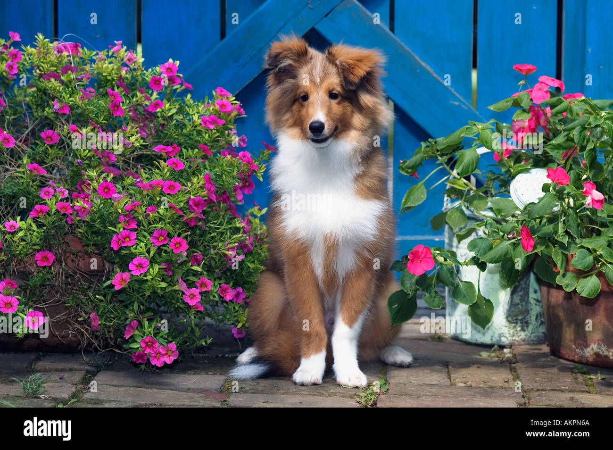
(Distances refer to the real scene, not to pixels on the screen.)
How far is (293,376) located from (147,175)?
1.29 m

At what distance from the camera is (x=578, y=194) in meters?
3.34

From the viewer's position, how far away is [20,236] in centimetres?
362

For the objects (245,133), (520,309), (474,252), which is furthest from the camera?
(245,133)

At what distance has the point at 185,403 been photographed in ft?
10.5

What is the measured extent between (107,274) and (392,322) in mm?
1491

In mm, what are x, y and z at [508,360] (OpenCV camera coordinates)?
(1126, 756, 3998)

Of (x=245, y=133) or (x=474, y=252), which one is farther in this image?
(x=245, y=133)

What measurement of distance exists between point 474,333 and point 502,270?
34.4 inches

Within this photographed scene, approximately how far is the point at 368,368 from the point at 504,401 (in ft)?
2.64

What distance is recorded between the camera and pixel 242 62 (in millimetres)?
4832

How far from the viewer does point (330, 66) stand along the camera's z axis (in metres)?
3.58

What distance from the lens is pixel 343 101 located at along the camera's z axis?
3.59m

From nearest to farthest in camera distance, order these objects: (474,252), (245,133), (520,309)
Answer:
(474,252) → (520,309) → (245,133)

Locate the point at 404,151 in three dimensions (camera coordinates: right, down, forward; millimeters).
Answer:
(686, -514, 5031)

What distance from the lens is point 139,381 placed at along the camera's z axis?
3.48 m

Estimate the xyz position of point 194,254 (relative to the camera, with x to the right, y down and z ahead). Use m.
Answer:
(-0.58, 0.16, 3.71)

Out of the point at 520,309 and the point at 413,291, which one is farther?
the point at 520,309

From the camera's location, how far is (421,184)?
12.1 feet

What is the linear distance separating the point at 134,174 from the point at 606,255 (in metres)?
2.37

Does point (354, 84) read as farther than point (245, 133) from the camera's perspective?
No

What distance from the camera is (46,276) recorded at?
3.70 meters

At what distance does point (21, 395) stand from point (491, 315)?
2.25 m
